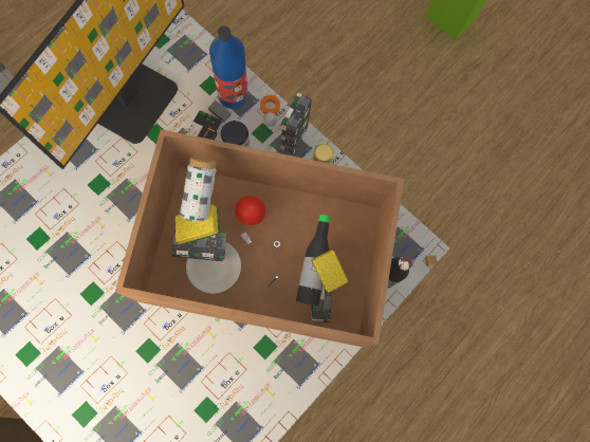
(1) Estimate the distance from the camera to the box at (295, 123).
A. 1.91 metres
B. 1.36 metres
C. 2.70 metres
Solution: B
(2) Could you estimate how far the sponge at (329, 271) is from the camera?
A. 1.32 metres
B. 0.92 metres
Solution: A
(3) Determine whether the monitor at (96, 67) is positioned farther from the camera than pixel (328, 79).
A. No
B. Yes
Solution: A
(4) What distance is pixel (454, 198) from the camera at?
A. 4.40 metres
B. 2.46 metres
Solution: B
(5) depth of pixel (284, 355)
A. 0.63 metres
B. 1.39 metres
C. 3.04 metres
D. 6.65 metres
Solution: B
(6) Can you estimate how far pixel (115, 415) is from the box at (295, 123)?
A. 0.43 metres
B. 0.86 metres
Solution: B
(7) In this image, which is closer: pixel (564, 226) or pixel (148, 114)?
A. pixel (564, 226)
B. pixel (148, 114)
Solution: B
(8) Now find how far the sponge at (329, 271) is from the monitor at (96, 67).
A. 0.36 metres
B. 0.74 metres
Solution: B
